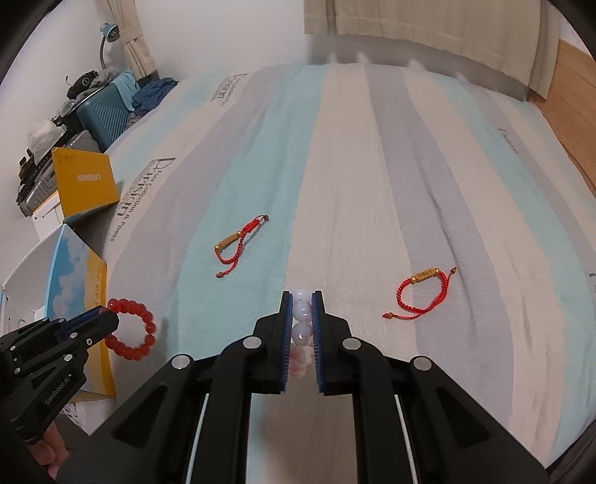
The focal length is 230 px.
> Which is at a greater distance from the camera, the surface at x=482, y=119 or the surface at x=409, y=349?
surface at x=482, y=119
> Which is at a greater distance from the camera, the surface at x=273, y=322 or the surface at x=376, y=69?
surface at x=376, y=69
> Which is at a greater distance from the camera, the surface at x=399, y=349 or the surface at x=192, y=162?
surface at x=192, y=162
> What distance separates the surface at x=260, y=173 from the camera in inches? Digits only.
15.3
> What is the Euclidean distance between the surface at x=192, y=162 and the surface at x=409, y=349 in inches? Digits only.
20.5
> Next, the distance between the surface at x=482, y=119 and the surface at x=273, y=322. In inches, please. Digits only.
34.5
